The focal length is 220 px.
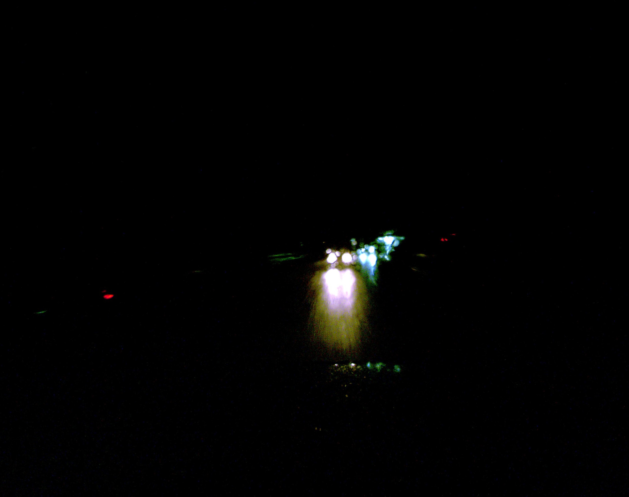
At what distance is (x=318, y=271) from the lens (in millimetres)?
15258

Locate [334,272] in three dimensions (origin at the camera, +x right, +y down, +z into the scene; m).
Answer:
(1.21, 1.37, 14.28)

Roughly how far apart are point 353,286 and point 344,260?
9.04 meters

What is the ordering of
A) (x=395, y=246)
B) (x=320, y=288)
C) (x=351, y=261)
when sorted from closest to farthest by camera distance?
(x=320, y=288), (x=351, y=261), (x=395, y=246)

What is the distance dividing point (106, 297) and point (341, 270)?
38.1 ft

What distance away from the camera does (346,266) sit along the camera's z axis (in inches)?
709

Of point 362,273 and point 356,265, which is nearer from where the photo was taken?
point 362,273

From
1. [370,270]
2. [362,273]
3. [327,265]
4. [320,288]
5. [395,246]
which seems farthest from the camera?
[395,246]

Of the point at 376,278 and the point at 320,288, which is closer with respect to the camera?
the point at 320,288

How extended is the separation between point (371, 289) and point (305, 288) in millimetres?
2675

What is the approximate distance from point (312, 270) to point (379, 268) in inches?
186

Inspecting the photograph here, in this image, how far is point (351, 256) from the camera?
18500 millimetres

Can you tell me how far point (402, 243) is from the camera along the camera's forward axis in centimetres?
6297

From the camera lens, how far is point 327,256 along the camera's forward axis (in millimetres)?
33924

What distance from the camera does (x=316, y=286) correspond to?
9609 mm

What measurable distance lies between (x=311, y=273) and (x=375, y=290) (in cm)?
612

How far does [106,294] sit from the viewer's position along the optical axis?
19.5ft

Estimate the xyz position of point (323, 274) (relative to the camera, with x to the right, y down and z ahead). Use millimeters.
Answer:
(467, 1422, 13526)

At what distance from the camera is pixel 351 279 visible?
36.8 ft

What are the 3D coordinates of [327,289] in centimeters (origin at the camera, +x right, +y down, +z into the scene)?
(47, 151, 869)

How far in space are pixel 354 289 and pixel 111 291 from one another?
7429 mm

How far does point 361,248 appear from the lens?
205ft

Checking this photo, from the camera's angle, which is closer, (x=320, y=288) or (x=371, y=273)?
(x=320, y=288)
